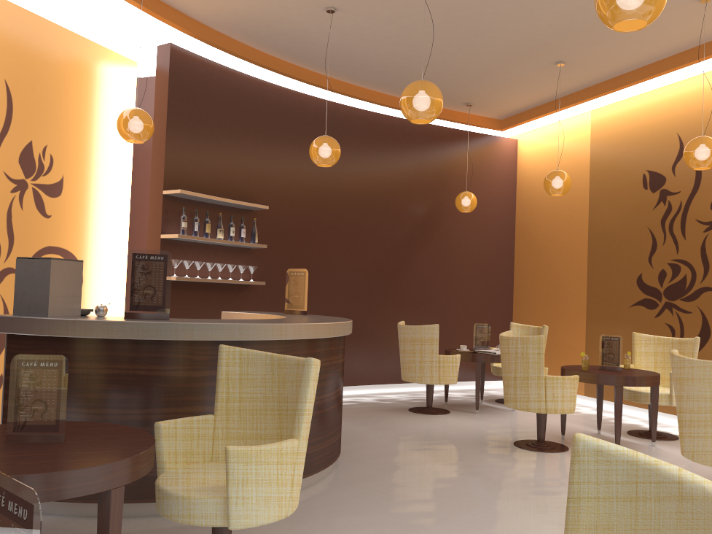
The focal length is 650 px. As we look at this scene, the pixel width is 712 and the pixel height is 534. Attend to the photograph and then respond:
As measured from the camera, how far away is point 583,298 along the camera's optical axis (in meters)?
8.56

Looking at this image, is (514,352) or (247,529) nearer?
(247,529)

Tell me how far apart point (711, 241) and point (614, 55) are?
225 centimetres

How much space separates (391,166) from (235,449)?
6.83 m

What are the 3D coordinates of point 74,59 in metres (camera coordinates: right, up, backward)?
(-2.81, 2.07, -6.45)

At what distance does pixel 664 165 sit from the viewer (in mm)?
7512

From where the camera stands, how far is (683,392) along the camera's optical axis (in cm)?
404

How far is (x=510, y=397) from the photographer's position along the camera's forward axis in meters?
5.71

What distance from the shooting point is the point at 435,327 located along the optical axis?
7.06m

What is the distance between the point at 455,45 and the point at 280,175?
99.1 inches

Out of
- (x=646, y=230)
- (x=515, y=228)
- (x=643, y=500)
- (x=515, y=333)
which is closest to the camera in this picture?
(x=643, y=500)

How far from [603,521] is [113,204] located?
21.6ft

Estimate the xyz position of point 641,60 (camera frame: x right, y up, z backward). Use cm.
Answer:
(314, 227, -714)

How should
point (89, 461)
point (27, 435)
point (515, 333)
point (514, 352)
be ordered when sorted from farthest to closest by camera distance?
point (515, 333)
point (514, 352)
point (27, 435)
point (89, 461)

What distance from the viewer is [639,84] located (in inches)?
298

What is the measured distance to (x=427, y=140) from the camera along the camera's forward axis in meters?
9.27

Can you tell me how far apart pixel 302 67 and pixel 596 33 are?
3.31 meters

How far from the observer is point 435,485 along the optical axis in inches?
176

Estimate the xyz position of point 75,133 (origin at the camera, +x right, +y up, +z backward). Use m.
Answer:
(-2.81, 1.34, -6.47)

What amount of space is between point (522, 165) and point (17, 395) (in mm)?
8578

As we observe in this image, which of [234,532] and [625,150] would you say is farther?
[625,150]

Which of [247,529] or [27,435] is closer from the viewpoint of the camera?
[27,435]

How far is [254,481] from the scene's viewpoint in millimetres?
2555
